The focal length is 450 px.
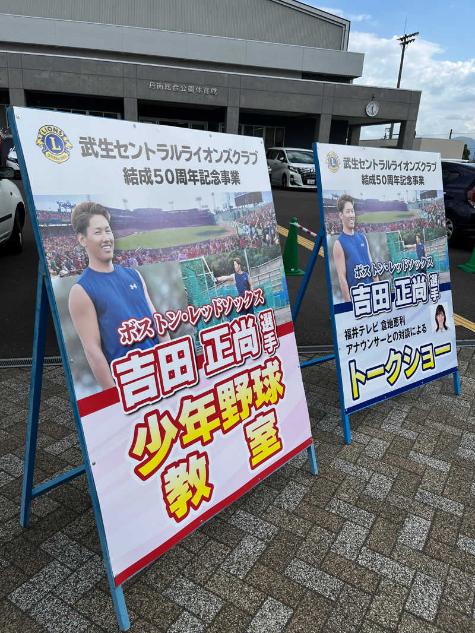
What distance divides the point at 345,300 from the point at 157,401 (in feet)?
5.53

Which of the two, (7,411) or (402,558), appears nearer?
(402,558)

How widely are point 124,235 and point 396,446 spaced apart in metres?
2.56

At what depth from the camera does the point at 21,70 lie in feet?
74.5

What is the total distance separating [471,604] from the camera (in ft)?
7.05

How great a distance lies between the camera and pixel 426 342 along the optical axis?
381 cm

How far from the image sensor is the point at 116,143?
196 cm

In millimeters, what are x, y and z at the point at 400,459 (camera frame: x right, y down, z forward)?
(1171, 1026, 3207)

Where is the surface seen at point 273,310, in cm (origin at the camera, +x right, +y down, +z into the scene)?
(21, -4, 264)

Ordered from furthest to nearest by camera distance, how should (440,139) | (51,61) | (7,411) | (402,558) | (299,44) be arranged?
(440,139), (299,44), (51,61), (7,411), (402,558)

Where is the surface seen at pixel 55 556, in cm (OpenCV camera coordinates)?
(-94, 124, 231)

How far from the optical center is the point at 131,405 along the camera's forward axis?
6.40ft

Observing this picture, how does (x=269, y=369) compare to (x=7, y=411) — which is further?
(x=7, y=411)

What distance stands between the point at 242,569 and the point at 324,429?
146cm

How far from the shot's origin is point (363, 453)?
325 centimetres

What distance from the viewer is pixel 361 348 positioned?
11.0ft

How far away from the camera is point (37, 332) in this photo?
2131mm

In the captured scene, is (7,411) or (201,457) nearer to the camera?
(201,457)

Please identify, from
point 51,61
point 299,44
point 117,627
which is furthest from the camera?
point 299,44

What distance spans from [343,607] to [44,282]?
204 cm

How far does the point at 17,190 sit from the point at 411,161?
22.4 ft

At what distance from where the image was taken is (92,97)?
25547mm
